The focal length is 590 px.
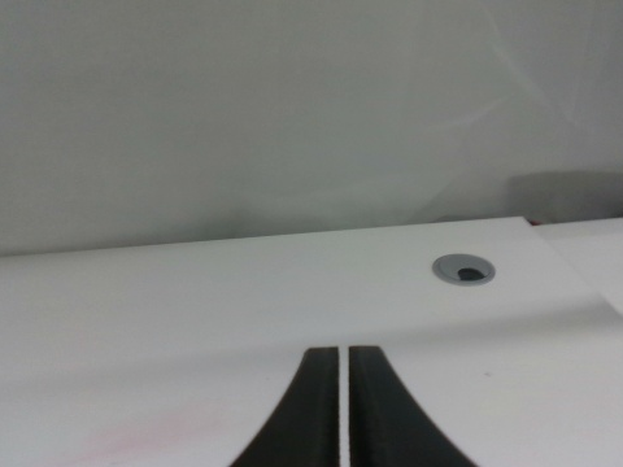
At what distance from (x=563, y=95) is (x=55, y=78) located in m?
0.519

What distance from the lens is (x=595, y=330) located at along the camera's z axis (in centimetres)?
46.8

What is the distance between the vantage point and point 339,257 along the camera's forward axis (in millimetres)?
577

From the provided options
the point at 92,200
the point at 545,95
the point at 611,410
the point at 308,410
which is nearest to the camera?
the point at 308,410

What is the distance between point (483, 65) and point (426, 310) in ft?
0.917

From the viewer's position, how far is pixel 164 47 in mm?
540

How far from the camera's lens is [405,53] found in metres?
0.588

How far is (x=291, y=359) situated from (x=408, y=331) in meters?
0.098

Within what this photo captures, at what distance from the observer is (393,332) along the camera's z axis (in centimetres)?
46.3

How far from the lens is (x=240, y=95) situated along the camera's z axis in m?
0.573

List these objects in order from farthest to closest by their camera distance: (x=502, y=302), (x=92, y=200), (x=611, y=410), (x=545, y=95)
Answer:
(x=545, y=95)
(x=92, y=200)
(x=502, y=302)
(x=611, y=410)

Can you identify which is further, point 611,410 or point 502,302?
point 502,302

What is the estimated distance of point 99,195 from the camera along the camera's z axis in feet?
1.935

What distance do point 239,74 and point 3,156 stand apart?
235 mm

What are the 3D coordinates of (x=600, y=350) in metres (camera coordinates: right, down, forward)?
(0.218, 0.089, 0.443)

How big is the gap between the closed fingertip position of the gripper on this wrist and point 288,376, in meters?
0.309

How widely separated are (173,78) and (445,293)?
1.051 feet

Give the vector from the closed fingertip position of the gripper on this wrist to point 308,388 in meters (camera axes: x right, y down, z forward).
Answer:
(-0.009, -0.007, -0.022)

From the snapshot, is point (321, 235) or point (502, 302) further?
point (321, 235)

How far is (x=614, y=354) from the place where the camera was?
0.440 metres

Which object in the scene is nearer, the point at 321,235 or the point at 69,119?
the point at 69,119

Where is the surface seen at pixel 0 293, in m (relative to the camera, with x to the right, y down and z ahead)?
(-0.284, 0.055, 0.541)

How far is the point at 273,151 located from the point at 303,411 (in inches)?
20.81

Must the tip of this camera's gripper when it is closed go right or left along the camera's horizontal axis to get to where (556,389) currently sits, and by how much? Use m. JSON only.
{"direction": "right", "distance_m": 0.160}

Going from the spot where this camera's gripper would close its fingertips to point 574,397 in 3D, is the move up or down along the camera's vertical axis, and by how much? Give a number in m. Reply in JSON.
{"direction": "down", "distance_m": 0.078}

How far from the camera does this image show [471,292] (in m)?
0.518

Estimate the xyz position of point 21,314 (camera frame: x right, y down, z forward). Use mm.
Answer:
(-250, 70, 509)
